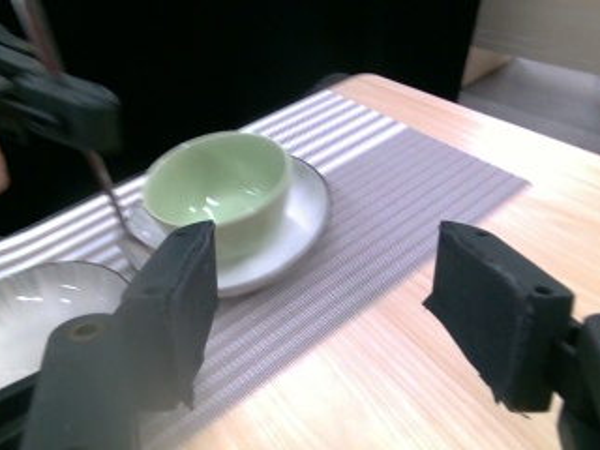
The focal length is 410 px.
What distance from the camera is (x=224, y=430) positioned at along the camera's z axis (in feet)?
0.818

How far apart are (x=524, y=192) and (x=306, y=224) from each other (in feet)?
0.653

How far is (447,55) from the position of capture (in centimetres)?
133.7

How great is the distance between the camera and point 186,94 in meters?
1.392

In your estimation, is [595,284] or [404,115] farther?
[404,115]

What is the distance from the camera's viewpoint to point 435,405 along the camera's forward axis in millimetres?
245

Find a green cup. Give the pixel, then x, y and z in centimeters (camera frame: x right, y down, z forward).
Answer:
(218,188), at (-7.6, -3.4, 37.9)

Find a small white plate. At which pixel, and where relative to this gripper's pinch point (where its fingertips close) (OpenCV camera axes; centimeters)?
[306,212], offset (0.0, -1.7, 24.9)

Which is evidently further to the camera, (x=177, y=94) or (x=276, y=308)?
(x=177, y=94)

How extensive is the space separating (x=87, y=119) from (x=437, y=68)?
143.6 centimetres

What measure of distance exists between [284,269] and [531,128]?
5.181 ft

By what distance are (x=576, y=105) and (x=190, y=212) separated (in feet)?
5.893

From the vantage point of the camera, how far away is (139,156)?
4.588 feet

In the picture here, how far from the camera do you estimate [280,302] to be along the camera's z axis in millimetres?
314

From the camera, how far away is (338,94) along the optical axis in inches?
21.94

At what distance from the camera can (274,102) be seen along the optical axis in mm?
1650

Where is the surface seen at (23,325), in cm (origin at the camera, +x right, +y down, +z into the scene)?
(-21.7, 7.9, 31.1)

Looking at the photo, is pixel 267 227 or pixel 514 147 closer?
pixel 267 227

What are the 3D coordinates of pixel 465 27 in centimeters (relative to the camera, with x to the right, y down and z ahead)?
(50.1, -59.9, 123.6)
